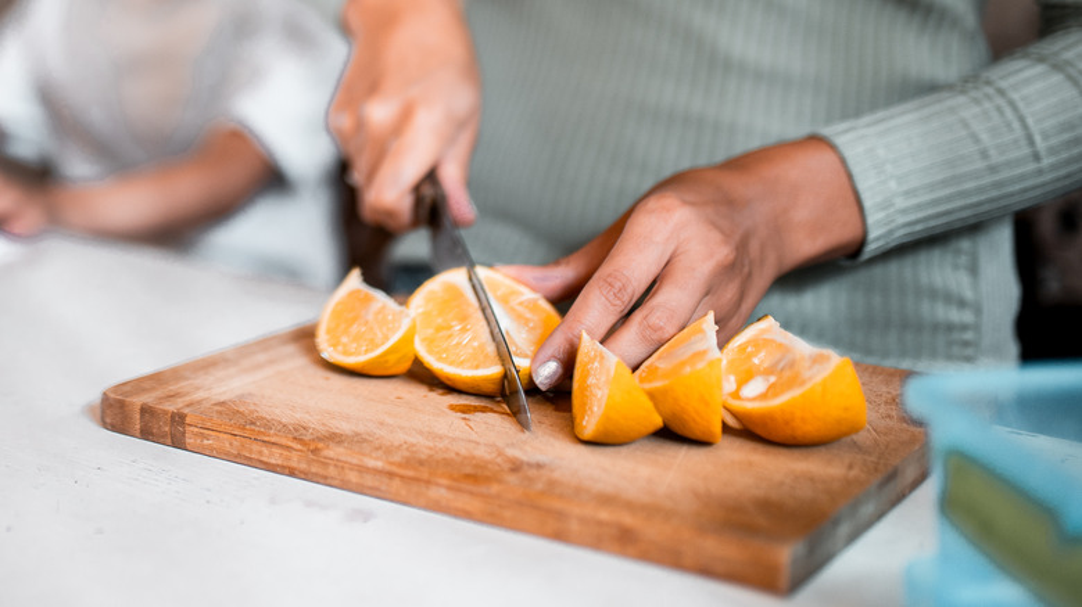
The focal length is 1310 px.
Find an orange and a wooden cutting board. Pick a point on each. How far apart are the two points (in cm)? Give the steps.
Orange: pixel (469, 330), depth ≈ 64.5 cm
Wooden cutting board: pixel (534, 470), depth ≈ 54.0 cm
Difference in the image plane ≈ 6.5 cm
Depth difference = 64.5 − 54.0 = 10.5 cm
Total distance = √(difference in the image plane² + depth difference²) = √(6.5² + 10.5²) = 12.3 cm
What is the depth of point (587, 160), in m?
0.870
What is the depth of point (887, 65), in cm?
79.7
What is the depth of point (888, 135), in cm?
70.5
